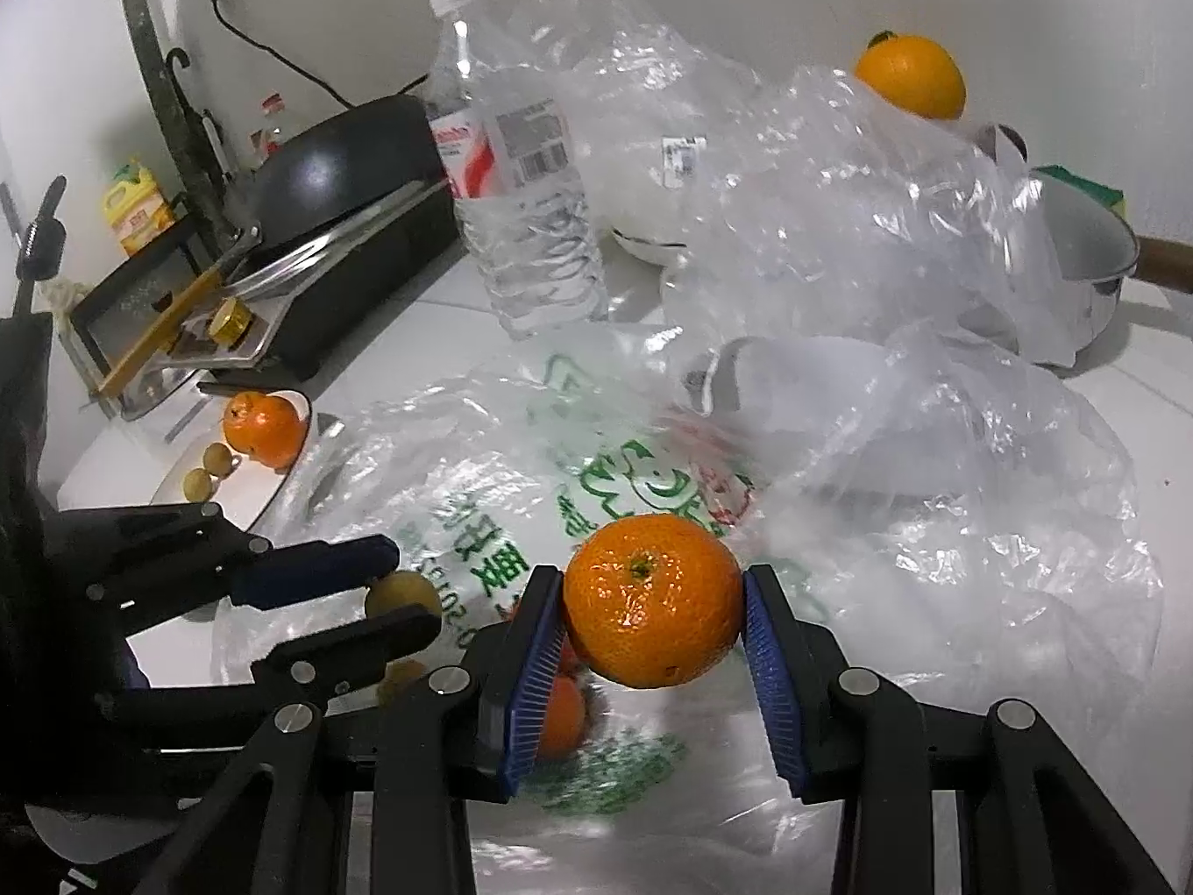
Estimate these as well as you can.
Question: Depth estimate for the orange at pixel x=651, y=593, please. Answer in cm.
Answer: 10.2 cm.

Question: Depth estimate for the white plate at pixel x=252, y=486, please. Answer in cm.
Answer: 28.8 cm.

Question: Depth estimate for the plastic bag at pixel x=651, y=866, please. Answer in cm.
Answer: 11.7 cm.

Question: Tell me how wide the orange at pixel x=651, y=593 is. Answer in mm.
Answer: 37 mm.

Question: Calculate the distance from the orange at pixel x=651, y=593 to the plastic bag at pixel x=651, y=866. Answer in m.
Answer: 0.093 m.

